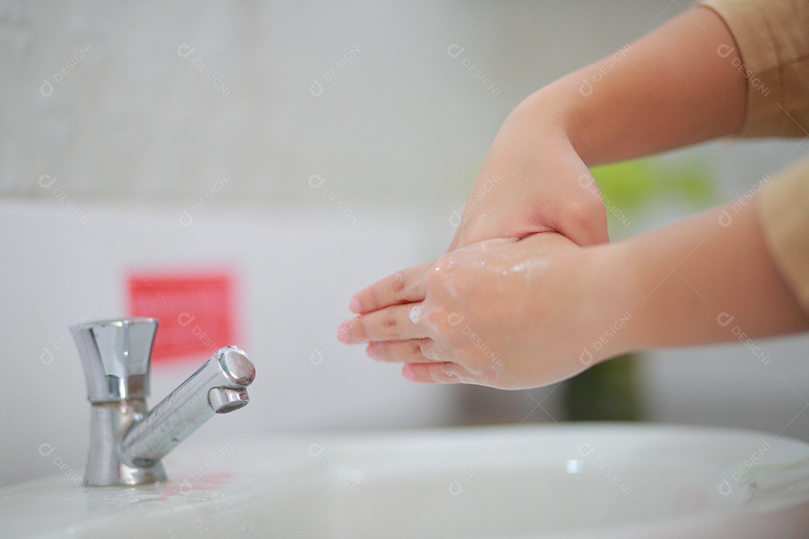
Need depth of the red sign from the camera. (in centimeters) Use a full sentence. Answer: Along the camera's viewing axis, the red sign is 89.7 centimetres out.
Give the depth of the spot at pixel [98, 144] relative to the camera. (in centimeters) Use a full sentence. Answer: In this image, the depth of the spot at pixel [98, 144] is roughly 85.9 centimetres.
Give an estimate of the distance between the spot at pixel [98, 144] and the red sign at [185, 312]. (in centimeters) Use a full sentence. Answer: The Euclidean distance from the spot at pixel [98, 144] to the red sign at [185, 312] measures 16.4 centimetres.
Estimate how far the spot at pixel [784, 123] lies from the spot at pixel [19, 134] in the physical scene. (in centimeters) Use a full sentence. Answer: Taking depth into account, the spot at pixel [19, 134] and the spot at pixel [784, 123] are 59.4 centimetres apart.
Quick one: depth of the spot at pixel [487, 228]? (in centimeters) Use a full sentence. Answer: Measured from the camera, the spot at pixel [487, 228] is 71.9 centimetres away.
